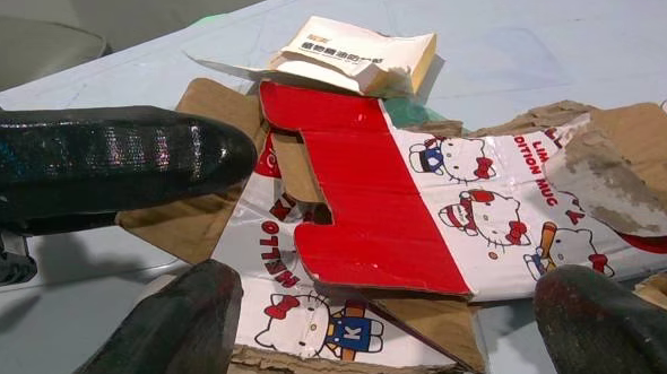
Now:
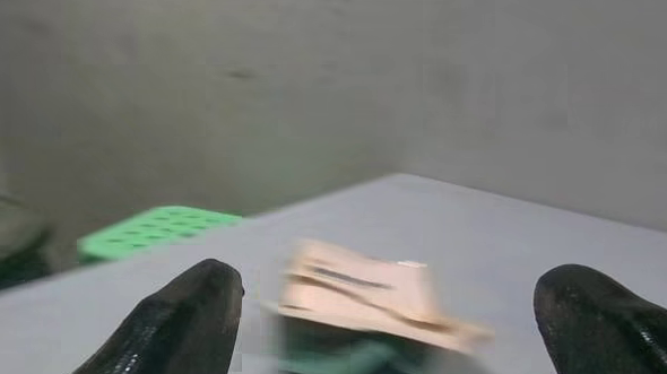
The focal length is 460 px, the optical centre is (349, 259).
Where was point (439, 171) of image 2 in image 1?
out of view
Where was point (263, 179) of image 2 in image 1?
out of view
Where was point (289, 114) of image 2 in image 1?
out of view
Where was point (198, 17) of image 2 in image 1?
out of view
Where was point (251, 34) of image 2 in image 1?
out of view
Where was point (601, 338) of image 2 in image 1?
on the gripper
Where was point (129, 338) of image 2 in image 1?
on the gripper
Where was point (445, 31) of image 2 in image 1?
out of view
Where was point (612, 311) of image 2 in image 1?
on the gripper
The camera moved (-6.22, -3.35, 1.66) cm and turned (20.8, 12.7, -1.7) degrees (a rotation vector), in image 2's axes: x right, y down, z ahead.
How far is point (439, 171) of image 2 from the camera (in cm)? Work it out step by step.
Match in image 1: out of view, so can't triangulate
Depth ≈ 79.8 cm
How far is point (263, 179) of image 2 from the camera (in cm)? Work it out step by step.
Match in image 1: out of view, so can't triangulate
Depth ≈ 88.6 cm
